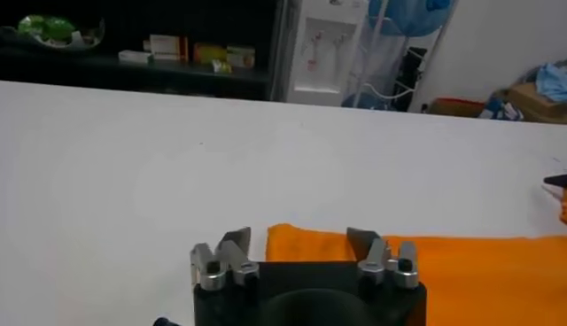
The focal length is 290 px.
Does the camera see the spot at (107, 156) from a shorter distance than the spot at (244, 74)? Return a boolean.
=> true
how far away is the spot at (12, 201) from the camera in this shot
=> About 0.22 meters.
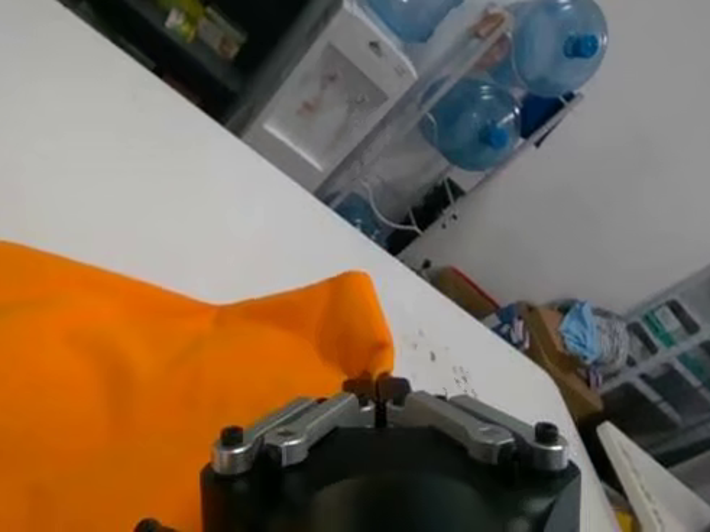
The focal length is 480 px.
Does the camera see the spot at (652, 119) from a shorter distance than the spot at (673, 318)? Return a boolean.
=> true
how far away is the spot at (146, 88) from the camera in this shot
=> About 0.46 meters.
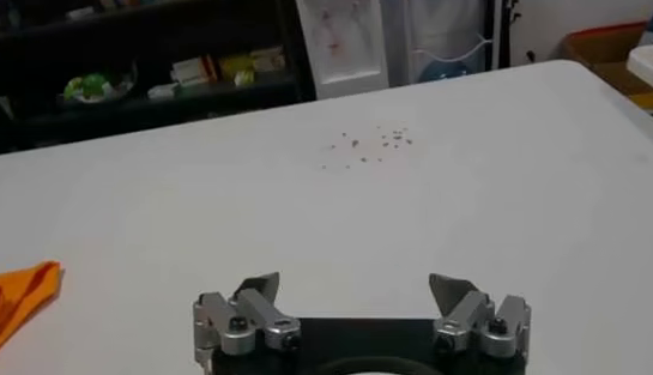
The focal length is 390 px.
Does the camera see the spot at (180, 167) from a shorter distance than the spot at (77, 94)? Return a boolean.
=> true
how far away is the spot at (374, 135) from the camera in this shot
=> About 0.51 meters.
